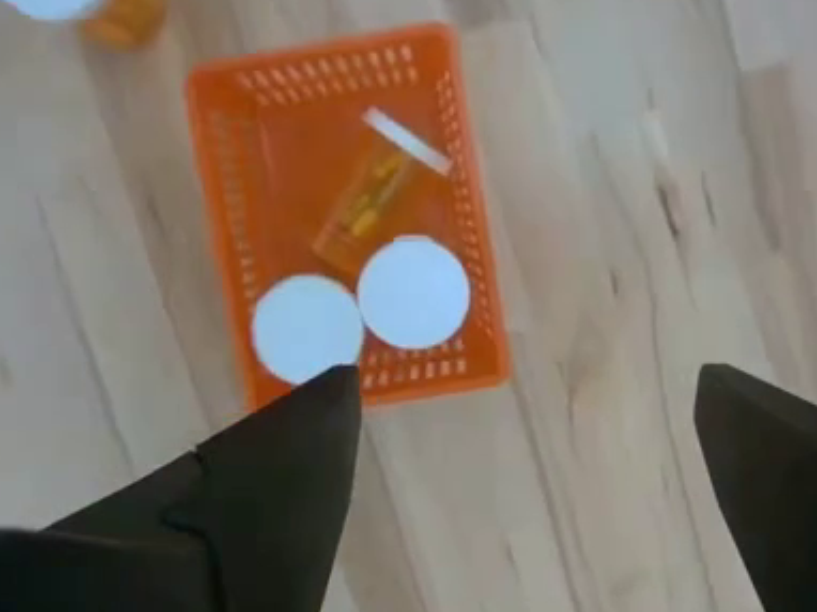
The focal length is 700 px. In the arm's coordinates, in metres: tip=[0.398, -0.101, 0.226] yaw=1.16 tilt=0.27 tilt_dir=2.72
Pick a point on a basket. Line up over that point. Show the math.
Basket: pixel (338, 223)
Where the gripper would land: (486, 277)
Offset right in the picture ~ -0.071 m
Offset up in the picture ~ 0.022 m
Picture right, in the arm's axes = (cos(yaw), sin(yaw)) = (cos(1.16), sin(1.16)) = (0.399, 0.917)
Picture up, in the arm's axes = (-sin(yaw), cos(yaw)) = (-0.917, 0.399)
Move = offset right * picture right + offset up * picture up = -0.071 * (0.399, 0.917) + 0.022 * (-0.917, 0.399) = (-0.049, -0.056) m
Target = tip + move = (0.398, -0.101) + (-0.049, -0.056) = (0.349, -0.157) m
Length of the move = sqrt((-0.049)**2 + (-0.056)**2) = 0.074 m
Lined up to begin with (within 0.02 m)? 0.074 >= 0.02, so no
